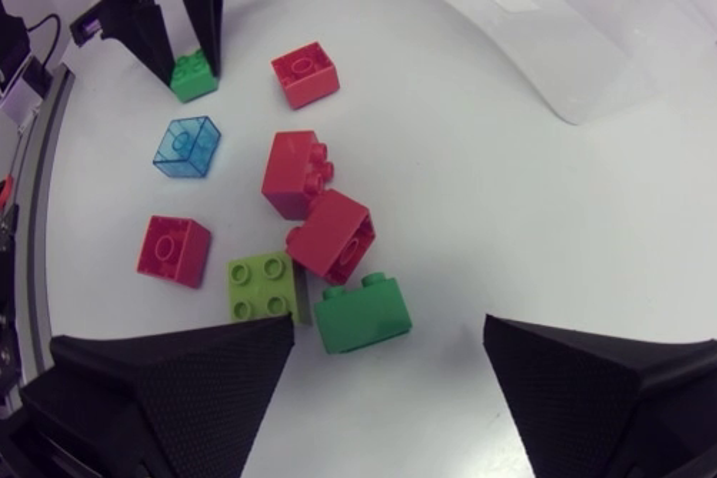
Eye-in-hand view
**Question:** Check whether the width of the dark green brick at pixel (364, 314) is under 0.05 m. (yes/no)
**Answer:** yes

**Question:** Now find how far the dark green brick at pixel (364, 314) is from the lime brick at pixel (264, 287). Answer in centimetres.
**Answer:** It comes to 4.7 cm.

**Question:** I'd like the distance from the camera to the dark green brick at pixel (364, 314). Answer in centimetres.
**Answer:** Close to 11.4 cm.

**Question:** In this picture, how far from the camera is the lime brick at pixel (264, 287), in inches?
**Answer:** I'd estimate 5.1 in.

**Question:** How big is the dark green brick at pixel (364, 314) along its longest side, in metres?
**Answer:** close to 0.033 m

